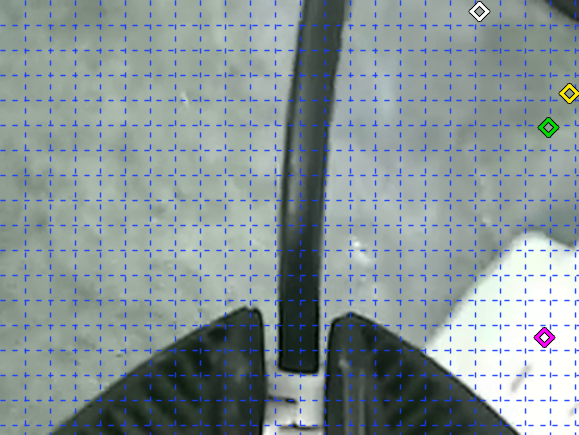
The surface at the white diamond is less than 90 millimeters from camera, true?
no
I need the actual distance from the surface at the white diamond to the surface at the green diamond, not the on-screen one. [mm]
24 millimeters
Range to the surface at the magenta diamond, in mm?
153 millimeters
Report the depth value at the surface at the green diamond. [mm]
158 millimeters
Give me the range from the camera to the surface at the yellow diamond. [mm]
155 millimeters
